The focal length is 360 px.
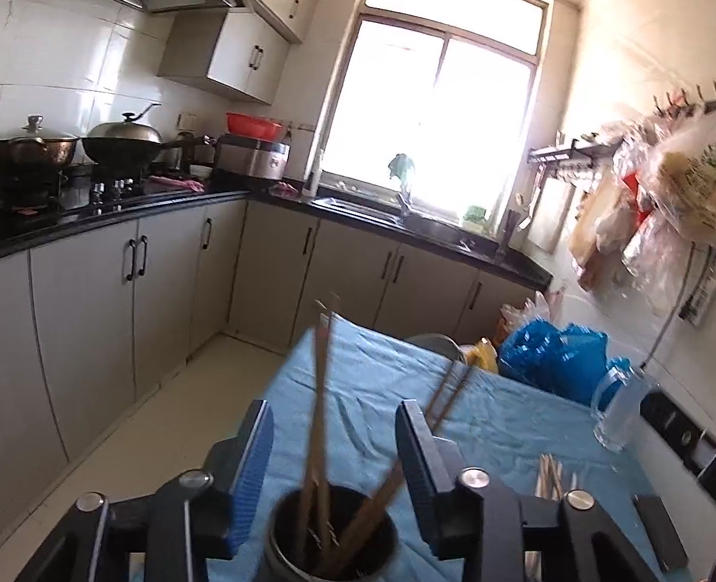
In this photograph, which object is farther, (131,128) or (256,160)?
(256,160)

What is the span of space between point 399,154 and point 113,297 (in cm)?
150.5

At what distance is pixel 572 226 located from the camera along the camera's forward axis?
1.39m

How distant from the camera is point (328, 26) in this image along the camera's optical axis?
1.79m

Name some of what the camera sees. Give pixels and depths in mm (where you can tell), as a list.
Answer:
- dark round utensil holder (329, 561): 182 mm
- clear glass mug (618, 409)
- blue tablecloth (504, 422): 528 mm

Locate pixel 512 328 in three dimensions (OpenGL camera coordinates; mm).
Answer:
(601, -137, -1310)

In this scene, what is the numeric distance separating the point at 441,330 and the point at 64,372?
59.10 inches

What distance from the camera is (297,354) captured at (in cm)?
54.1

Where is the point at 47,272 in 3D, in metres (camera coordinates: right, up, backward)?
(-0.699, 0.058, -0.595)

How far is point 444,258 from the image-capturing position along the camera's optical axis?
156.4 cm

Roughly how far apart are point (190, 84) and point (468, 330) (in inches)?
72.74

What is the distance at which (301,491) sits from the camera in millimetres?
202

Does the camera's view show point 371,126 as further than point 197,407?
Yes

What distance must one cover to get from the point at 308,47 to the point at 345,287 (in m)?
1.52

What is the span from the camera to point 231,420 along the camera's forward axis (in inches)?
50.58

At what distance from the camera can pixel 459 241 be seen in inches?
69.53

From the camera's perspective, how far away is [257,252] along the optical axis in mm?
1695

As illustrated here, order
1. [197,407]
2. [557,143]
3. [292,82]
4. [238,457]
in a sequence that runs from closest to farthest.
1. [238,457]
2. [197,407]
3. [557,143]
4. [292,82]
